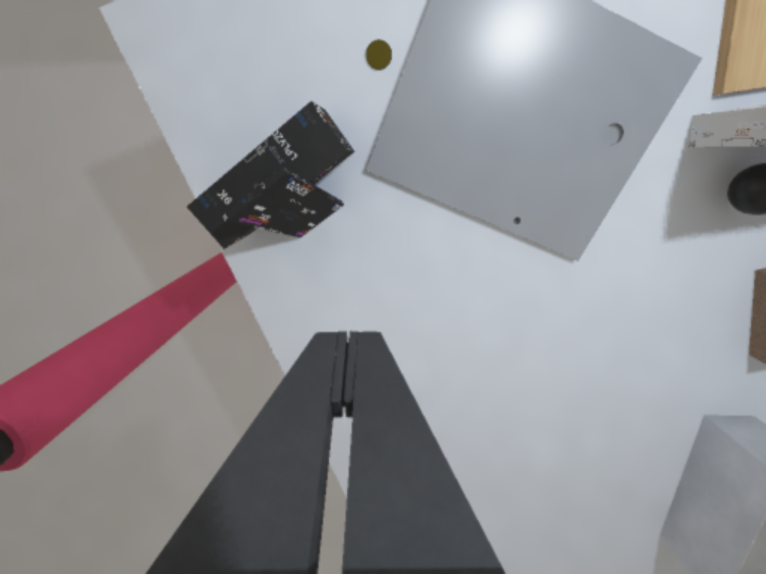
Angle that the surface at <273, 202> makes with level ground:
68°
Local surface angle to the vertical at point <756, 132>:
0°
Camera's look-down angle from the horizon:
70°
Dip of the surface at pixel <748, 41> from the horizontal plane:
0°
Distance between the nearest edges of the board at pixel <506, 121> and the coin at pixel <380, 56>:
12 millimeters
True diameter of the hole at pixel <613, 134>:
17 millimeters
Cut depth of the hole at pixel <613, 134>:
5 millimeters
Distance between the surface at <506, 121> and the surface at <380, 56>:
115 millimeters
